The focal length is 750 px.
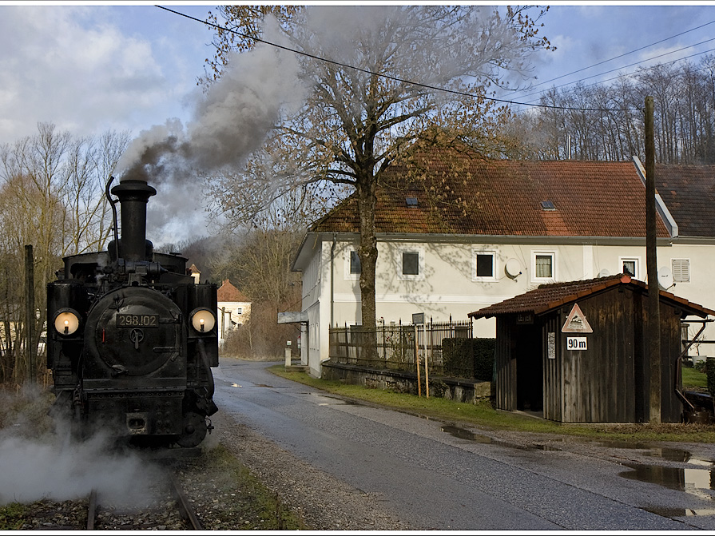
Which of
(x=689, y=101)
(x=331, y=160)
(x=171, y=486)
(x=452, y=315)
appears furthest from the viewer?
(x=689, y=101)

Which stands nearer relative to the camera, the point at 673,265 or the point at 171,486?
the point at 171,486

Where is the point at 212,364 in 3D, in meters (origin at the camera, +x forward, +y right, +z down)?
(9.54, -1.83, 1.23)

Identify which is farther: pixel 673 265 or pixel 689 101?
pixel 689 101

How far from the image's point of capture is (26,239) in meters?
24.2

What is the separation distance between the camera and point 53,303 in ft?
29.6

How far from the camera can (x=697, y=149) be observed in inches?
1815

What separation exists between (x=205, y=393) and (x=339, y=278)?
20.1m

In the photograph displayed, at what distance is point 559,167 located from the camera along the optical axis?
33894 millimetres

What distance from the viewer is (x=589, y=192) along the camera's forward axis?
1281 inches

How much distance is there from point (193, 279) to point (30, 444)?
307cm

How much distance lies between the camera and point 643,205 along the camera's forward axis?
3213 centimetres

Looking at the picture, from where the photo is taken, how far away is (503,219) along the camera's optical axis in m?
30.5

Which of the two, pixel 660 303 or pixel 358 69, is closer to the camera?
pixel 660 303

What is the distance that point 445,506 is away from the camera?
7.34m

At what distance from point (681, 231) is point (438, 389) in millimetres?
16558

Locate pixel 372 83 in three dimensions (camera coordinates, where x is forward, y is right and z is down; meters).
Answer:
(19.77, 0.40, -4.84)

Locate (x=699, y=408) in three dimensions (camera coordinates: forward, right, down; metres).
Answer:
(14.97, 6.75, 2.78)

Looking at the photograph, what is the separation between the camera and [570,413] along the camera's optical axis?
14.1 meters

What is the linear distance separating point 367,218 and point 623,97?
17.8 meters

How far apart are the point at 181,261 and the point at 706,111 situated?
4095cm

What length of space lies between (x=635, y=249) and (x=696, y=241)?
252cm

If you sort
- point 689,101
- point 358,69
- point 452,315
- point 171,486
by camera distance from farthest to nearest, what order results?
point 689,101 → point 452,315 → point 358,69 → point 171,486
